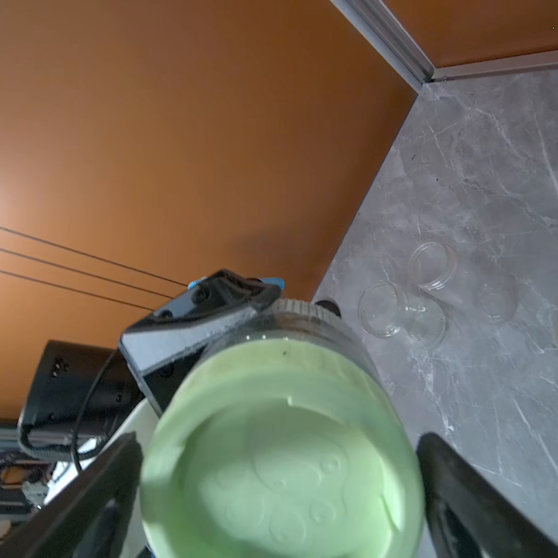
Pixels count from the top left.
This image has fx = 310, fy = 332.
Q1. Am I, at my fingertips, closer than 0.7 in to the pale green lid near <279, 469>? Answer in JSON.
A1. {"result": true}

